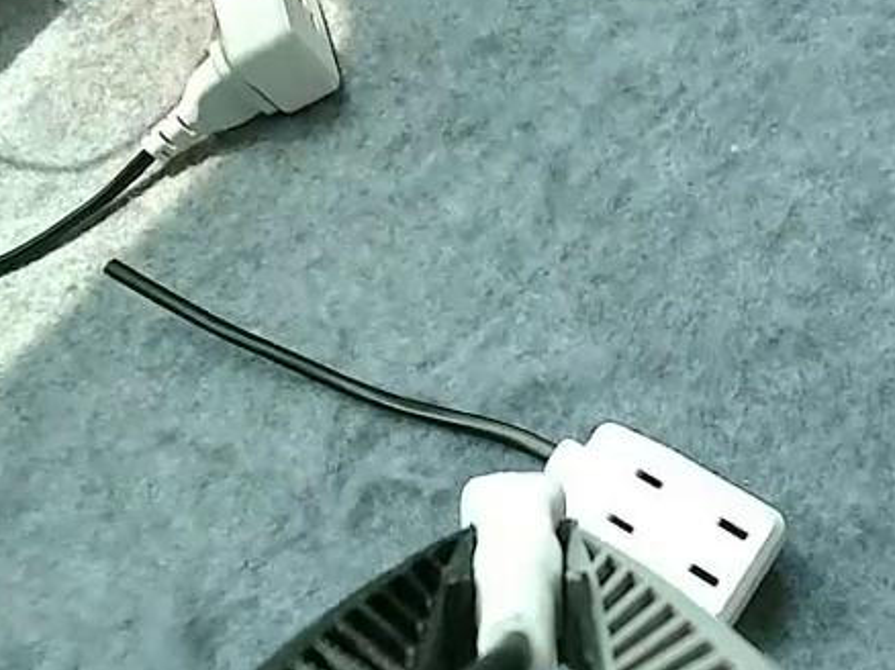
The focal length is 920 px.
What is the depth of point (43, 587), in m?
0.252
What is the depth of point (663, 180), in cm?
25.2
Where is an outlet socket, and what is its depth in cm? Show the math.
Position in the image: (683, 517)
Opposite edges: (560, 446), (764, 574)
Size in the image = √((764 - 560)² + (574 - 446)²) = 241 px
Physical size ≈ 5.6 cm
Distance = focal length · physical size / size in the image = 920 · 5.6 / 241 = 21.4 cm
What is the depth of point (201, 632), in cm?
24.2
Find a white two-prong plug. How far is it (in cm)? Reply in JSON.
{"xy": [511, 570], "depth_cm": 12.1}
